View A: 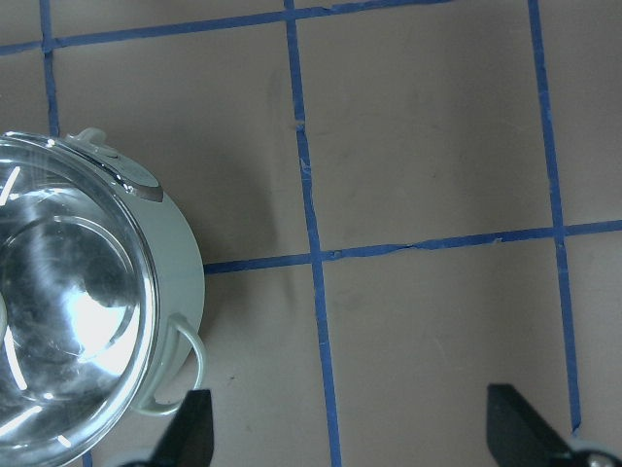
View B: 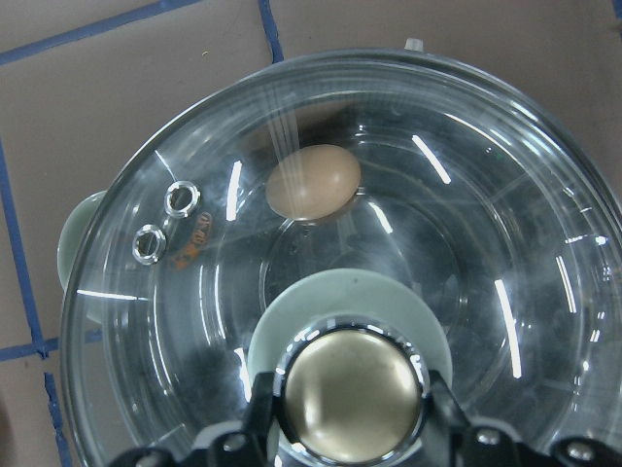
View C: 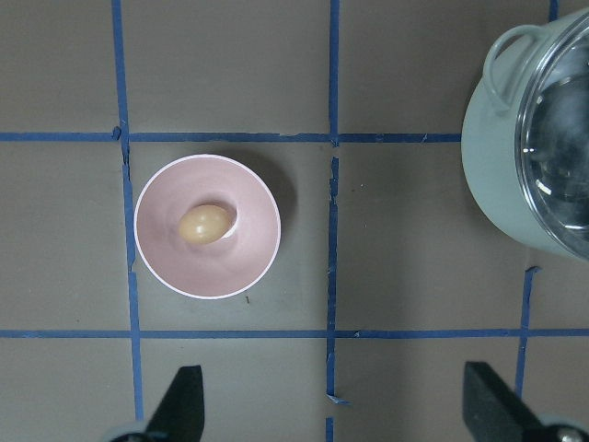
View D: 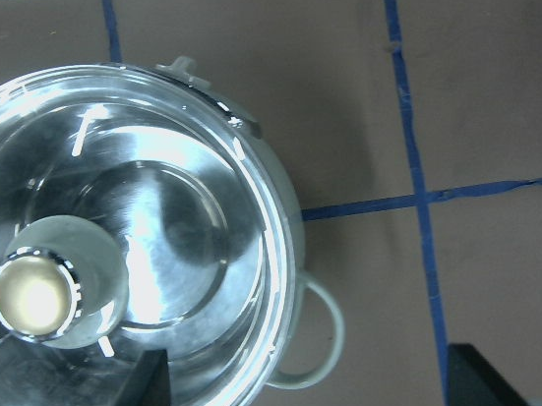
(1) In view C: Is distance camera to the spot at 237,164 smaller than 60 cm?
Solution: yes
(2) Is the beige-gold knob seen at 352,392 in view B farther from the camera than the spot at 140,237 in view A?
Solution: no
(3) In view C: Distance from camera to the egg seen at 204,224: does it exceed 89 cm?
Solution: no
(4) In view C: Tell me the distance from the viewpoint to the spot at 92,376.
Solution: 53.0 cm
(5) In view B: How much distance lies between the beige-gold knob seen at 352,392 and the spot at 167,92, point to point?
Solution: 29.2 cm
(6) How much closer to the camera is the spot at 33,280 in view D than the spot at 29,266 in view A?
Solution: 17.5 cm
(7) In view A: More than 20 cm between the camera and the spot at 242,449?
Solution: yes
